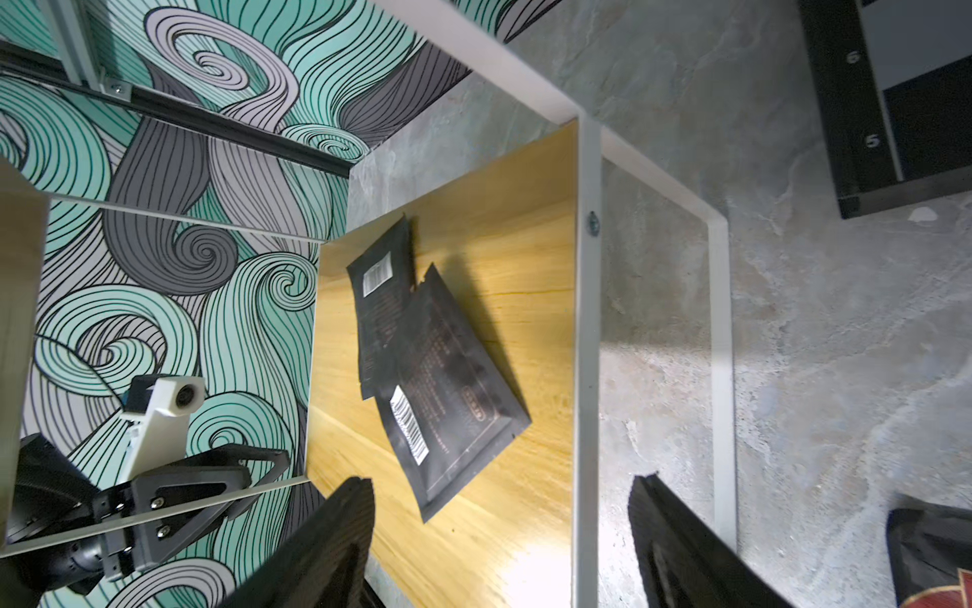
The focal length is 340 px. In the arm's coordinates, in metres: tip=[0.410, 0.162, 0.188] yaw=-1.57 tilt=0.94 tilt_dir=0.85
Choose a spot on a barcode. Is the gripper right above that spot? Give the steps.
Barcode: pixel (400, 402)
Where the gripper would land: (554, 468)
Offset right in the image: about -0.097 m
Offset up in the image: about 0.007 m
Image right, in the arm's axes = (cos(yaw), sin(yaw)) = (cos(-1.57), sin(-1.57)) = (0.001, -1.000)
Image up, in the arm's axes = (-sin(yaw), cos(yaw)) = (1.000, 0.001)
Move = offset right * image right + offset up * image up = -0.097 * (0.001, -1.000) + 0.007 * (1.000, 0.001) = (0.007, 0.097) m
New position = tip + move = (0.410, 0.162) + (0.007, 0.097) = (0.417, 0.259) m
Distance to move = sqrt(0.007^2 + 0.097^2) = 0.097 m
Lined up (within 0.02 m)? 0.097 >= 0.02, so no
